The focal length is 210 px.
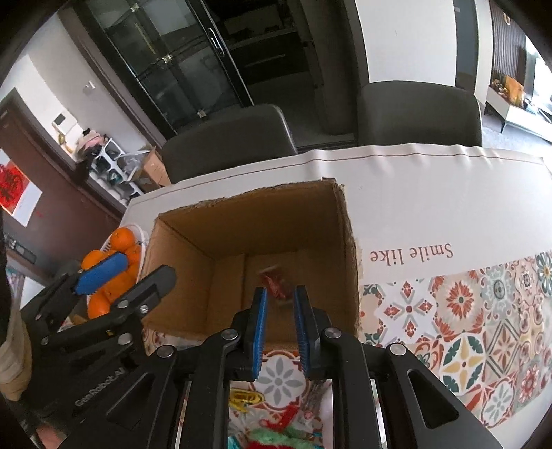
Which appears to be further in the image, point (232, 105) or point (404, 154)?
point (232, 105)

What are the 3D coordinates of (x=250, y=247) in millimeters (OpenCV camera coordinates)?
(-44, 14, 325)

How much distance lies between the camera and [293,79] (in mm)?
2281

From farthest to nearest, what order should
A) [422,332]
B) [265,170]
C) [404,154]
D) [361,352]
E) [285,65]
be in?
[285,65] → [265,170] → [404,154] → [422,332] → [361,352]

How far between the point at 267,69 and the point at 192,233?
303.5cm

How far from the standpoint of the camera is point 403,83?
33.4cm

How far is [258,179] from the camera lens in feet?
1.472

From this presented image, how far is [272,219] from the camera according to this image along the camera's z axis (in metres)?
0.256

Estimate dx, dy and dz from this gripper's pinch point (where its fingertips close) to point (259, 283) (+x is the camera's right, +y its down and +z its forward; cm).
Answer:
(-3.1, 3.3, 19.3)

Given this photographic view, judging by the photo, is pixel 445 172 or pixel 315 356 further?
pixel 445 172

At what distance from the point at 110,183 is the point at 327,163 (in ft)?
6.166

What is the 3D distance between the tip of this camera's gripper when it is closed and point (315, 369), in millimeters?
65

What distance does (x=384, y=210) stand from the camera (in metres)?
0.327

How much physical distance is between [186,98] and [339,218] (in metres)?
1.463

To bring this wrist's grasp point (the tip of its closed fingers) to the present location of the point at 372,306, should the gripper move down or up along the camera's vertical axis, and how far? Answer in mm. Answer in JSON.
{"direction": "down", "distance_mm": 59}

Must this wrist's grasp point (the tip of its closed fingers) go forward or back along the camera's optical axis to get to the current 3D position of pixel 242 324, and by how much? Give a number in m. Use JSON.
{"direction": "back", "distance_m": 0.039}

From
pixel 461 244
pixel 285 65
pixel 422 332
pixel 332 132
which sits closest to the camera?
pixel 422 332

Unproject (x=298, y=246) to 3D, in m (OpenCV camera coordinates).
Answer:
(0.029, 0.012, 0.316)

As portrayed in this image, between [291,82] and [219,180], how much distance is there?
2.616m

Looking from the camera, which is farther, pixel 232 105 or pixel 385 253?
pixel 232 105

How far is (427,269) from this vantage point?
0.848 ft

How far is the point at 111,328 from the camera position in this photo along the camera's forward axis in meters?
0.076

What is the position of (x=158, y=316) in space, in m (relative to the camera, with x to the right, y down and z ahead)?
(-0.152, 0.099, 0.224)

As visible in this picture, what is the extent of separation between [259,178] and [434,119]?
17.95 inches

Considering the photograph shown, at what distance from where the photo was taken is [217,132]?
1.470 feet

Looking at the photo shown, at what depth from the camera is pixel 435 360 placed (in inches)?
7.67

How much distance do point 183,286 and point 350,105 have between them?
1533 millimetres
